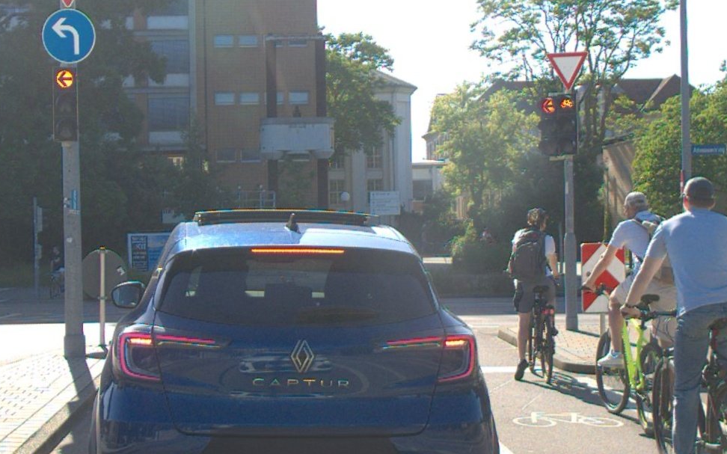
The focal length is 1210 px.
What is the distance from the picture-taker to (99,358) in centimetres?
1341

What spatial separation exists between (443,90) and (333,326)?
74607 mm

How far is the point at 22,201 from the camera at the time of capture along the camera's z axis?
5072 cm

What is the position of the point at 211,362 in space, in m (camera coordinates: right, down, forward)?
(-0.61, 0.52, 4.82)

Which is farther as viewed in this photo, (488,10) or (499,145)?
(499,145)

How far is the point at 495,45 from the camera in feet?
237

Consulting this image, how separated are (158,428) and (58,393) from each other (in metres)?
5.96

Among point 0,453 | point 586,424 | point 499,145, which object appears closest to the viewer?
point 0,453

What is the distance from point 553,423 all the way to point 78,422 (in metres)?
3.77

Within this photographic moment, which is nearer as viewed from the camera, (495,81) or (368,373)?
(368,373)

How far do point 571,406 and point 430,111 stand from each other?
69.5 m

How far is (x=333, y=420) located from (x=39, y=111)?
6135cm

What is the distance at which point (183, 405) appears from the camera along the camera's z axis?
484 centimetres

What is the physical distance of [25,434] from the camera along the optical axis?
8.24 metres

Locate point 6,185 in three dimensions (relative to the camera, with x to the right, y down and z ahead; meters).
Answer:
(-14.92, -1.66, 49.69)

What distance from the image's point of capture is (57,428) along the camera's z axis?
8525mm

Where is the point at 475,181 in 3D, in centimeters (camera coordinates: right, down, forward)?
(728, -284, 7963)

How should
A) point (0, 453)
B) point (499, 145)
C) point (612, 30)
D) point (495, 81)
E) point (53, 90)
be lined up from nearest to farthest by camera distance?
point (0, 453), point (53, 90), point (612, 30), point (495, 81), point (499, 145)

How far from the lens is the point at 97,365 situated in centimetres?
1265

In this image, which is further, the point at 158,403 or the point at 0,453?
the point at 0,453

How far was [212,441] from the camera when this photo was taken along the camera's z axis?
4768 millimetres

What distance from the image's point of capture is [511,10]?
72949mm

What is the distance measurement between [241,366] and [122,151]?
6011 centimetres
